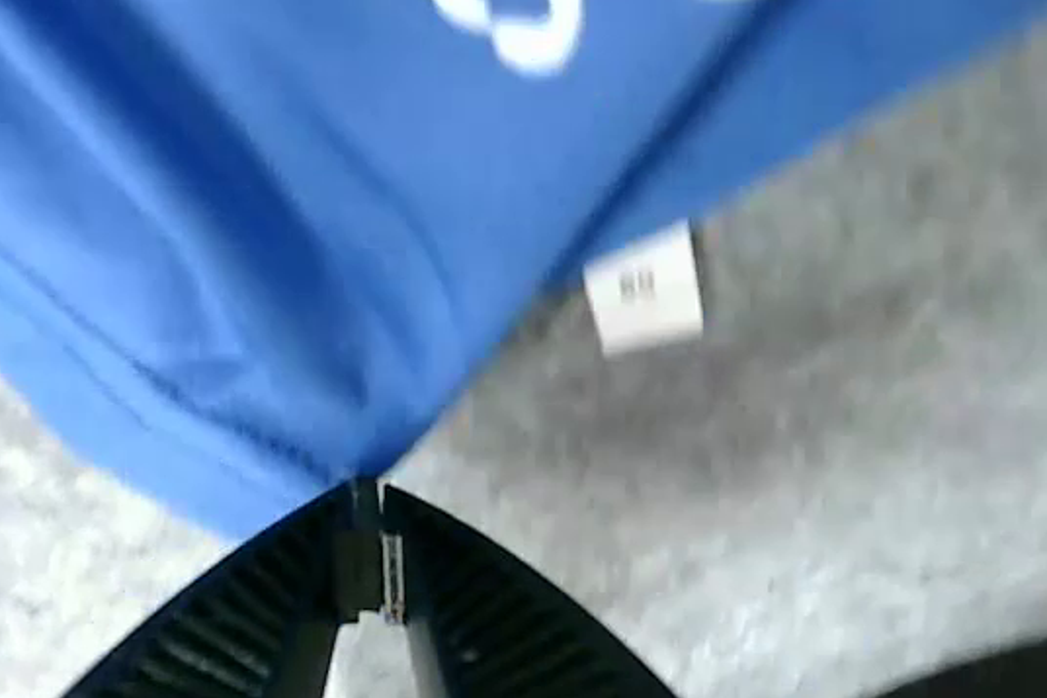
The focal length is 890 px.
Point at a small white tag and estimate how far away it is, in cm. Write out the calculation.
Location: (643, 284)
Edges: (588, 301), (697, 278)
Apparent size = √((697 - 588)² + (301 - 278)²) = 111 px
Actual size ≈ 1.7 cm
Distance = focal length × actual size / apparent size = 890 × 1.7 / 111 = 13.6 cm
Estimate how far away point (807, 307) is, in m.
0.141
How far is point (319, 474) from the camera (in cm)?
14.4
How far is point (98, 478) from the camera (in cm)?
15.5
